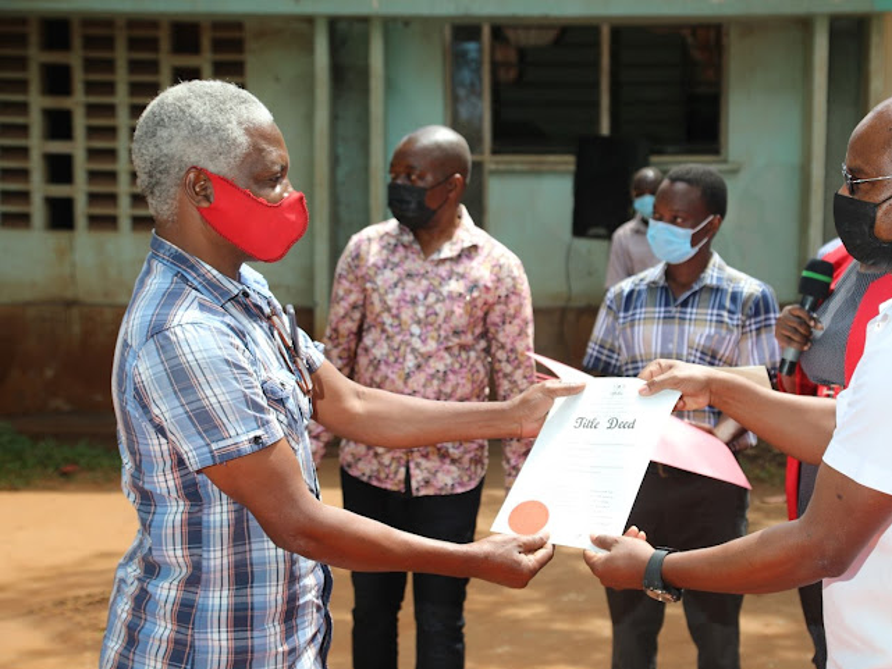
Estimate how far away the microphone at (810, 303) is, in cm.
350.6
